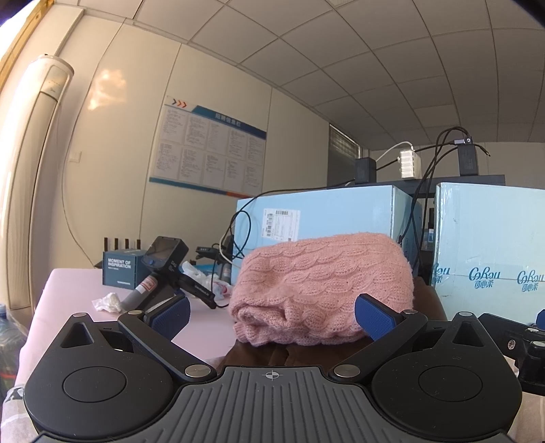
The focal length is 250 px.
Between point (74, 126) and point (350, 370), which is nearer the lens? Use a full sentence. Measured from the camera, the closer of point (350, 370) and point (74, 126) is point (350, 370).
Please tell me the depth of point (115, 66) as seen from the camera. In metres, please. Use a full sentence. The camera is separated from point (115, 66) by 1.46 meters.
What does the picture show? A black game controller is in front of a pinkish folded cloth, with light blue boxes, cables and a wall poster behind.
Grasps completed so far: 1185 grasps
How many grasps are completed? 1185 grasps
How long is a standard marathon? About 42.2 kilometres
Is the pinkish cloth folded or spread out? Folded
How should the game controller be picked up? Gently by a grip, avoiding the thumbsticks
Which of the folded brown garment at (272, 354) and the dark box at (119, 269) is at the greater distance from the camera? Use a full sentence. Ranking the folded brown garment at (272, 354) and the dark box at (119, 269) by depth, the farther comes out as the dark box.
